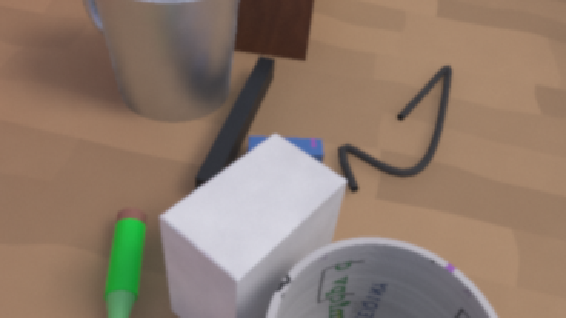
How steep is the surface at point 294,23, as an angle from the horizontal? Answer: about 90 degrees
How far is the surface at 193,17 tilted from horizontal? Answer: about 86 degrees
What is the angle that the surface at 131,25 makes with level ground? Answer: about 86 degrees
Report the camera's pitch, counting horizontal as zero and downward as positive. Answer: about 46 degrees
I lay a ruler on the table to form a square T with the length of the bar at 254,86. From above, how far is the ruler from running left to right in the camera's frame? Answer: about 10 degrees
